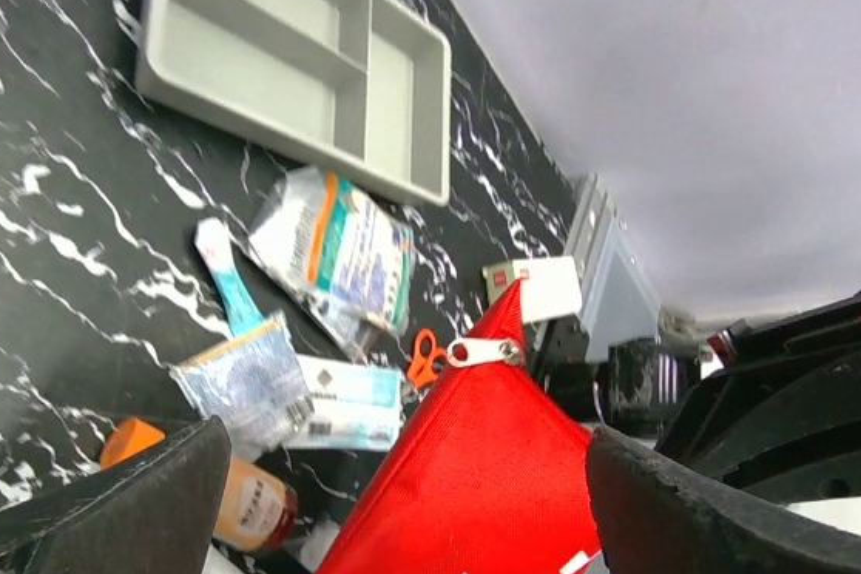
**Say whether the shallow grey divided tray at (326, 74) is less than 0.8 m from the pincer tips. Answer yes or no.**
yes

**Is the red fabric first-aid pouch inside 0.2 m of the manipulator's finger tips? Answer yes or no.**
yes

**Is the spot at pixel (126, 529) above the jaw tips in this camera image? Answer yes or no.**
no

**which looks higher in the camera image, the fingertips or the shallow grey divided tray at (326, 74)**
the shallow grey divided tray at (326, 74)

